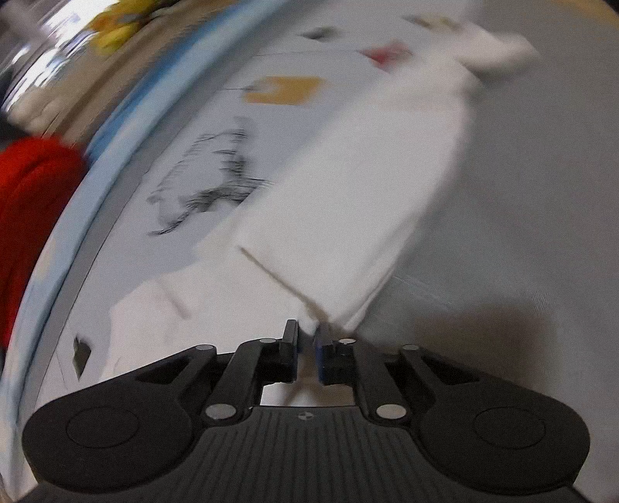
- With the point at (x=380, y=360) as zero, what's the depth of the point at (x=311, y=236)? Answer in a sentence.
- The distance from the camera to the point at (x=311, y=236) exceeds that to the point at (x=380, y=360) by 10.0 centimeters.
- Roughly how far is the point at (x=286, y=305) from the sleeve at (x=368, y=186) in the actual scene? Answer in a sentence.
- A straight line from the point at (x=286, y=305) to the sleeve at (x=368, y=186) would be 10.4 centimeters long.
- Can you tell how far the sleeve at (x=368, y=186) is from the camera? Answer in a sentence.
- Along the camera's viewing axis, the sleeve at (x=368, y=186) is 20.2 centimeters out.
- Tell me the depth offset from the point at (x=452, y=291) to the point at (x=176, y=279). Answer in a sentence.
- Compared with the point at (x=452, y=291), the point at (x=176, y=279) is farther from the lens by 7.1 centimeters.
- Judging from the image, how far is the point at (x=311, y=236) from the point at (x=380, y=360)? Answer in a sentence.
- The distance from the point at (x=311, y=236) to the point at (x=380, y=360) is 11.2 centimeters.
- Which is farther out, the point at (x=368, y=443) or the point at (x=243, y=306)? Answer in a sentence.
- Between the point at (x=368, y=443) and the point at (x=243, y=306), the object deeper in the scene is the point at (x=243, y=306).
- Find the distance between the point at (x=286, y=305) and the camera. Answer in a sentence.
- The point at (x=286, y=305) lies at roughly 16.4 centimeters from the camera.
